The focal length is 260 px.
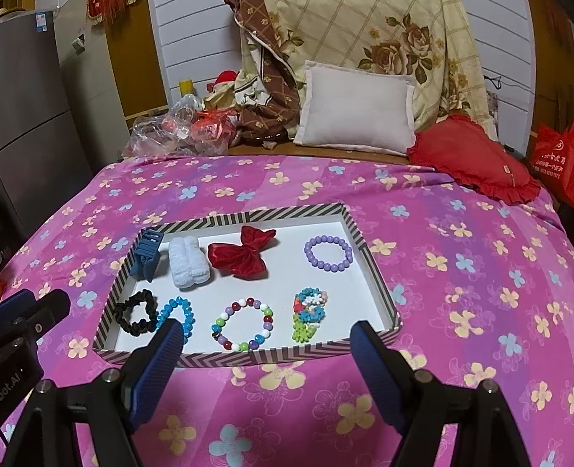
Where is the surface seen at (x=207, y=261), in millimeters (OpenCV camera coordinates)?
(-100, 35, 311)

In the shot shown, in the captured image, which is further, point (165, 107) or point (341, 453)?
point (165, 107)

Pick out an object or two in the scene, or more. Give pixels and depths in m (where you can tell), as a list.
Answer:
- striped-rim white tray (372,268): 0.292 m
- black scrunchie (136,312): 0.282 m
- white pillow (358,110): 0.757 m
- red bow (243,253): 0.330 m
- red bag (562,161)
- purple bead bracelet (328,253)

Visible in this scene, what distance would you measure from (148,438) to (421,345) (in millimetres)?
297

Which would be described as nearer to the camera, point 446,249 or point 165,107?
point 446,249

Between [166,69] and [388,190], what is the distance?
3.883 ft

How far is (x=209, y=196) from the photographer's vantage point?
518 millimetres

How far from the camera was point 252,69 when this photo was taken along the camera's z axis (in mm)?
852

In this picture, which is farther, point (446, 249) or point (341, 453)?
point (446, 249)

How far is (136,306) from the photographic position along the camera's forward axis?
289 millimetres

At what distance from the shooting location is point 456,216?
0.418m

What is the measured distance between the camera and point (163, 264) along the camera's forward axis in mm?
352

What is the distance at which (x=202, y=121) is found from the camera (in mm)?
846

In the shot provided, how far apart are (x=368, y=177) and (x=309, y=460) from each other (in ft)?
1.673

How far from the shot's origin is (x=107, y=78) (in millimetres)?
1058

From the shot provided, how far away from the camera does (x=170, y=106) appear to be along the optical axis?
1.089 meters

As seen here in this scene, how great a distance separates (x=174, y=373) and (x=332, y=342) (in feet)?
0.540

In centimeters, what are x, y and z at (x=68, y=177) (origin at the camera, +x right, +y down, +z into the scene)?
(-117.9, -34.0, 100.3)
